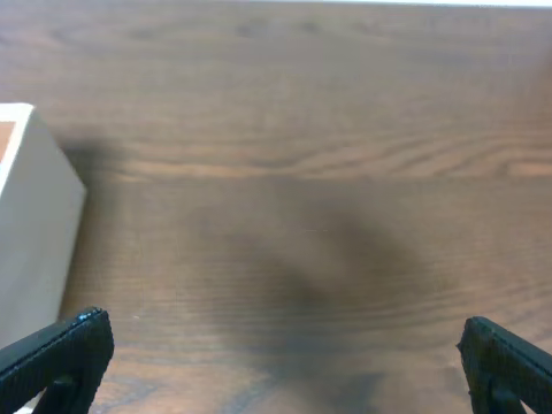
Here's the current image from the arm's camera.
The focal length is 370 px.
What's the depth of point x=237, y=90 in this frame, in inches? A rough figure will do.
About 17 in.
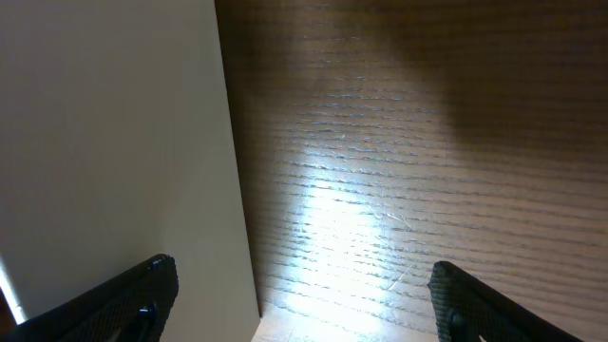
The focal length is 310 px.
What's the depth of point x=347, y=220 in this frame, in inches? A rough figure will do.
About 6 in.
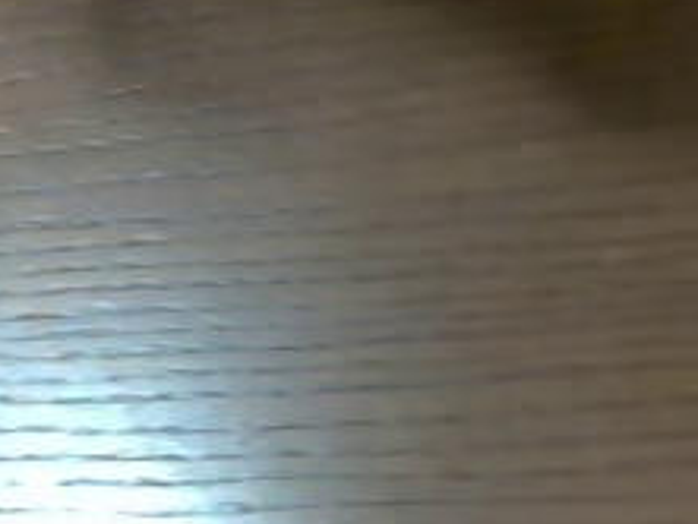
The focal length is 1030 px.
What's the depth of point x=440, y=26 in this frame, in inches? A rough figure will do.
About 6 in.
